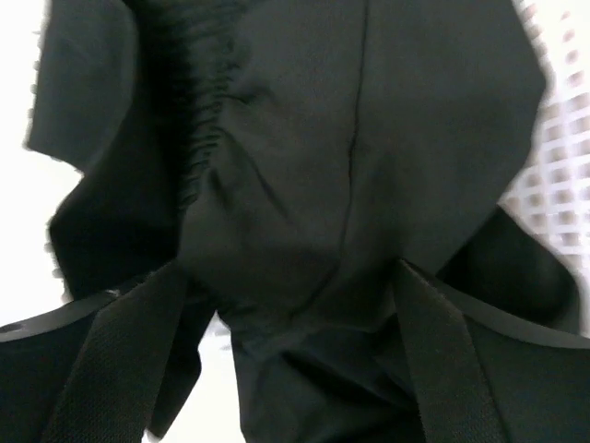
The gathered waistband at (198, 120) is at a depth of 0.128 m.
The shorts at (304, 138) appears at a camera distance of 0.124 m.
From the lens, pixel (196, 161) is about 0.128 m away.
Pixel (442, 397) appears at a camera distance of 0.094 m.
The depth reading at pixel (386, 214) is 0.137 m.
